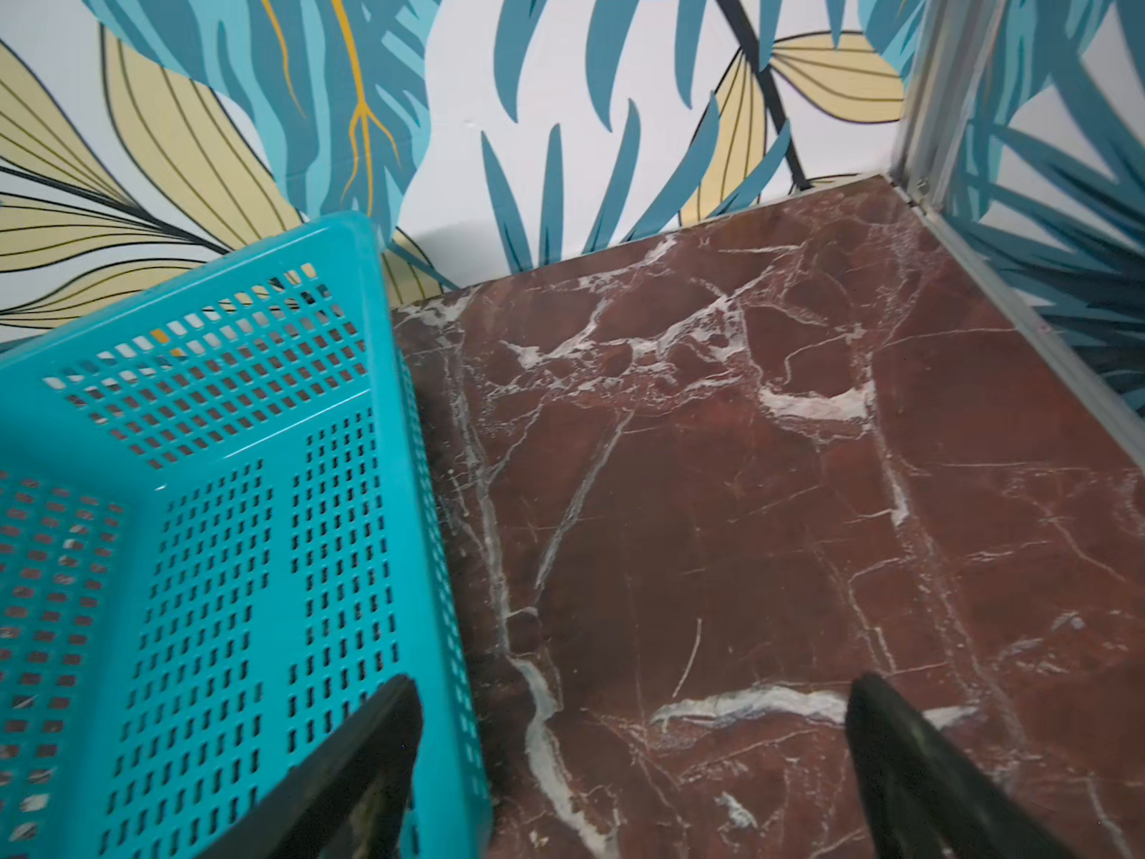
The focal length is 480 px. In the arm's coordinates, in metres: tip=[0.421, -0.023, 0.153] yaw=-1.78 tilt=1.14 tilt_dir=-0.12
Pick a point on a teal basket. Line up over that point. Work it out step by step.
Teal basket: pixel (200, 562)
Going straight down, the gripper lands at: (695, 770)
Gap right in the image ≈ -0.301 m
Gap up in the image ≈ 0.104 m
Image right, in the arm's axes = (cos(yaw), sin(yaw)) = (cos(-1.78), sin(-1.78)) = (-0.208, -0.978)
Image up, in the arm's axes = (-sin(yaw), cos(yaw)) = (0.978, -0.208)
Move = gap right × image right + gap up × image up = -0.301 × (-0.208, -0.978) + 0.104 × (0.978, -0.208) = (0.164, 0.273) m
Target = tip + move = (0.421, -0.023) + (0.164, 0.273) = (0.585, 0.250) m
Length of the move = √(0.164² + 0.273²) = 0.318 m
Lined up already (within 0.02 m)? 0.318 ≥ 0.02, so no
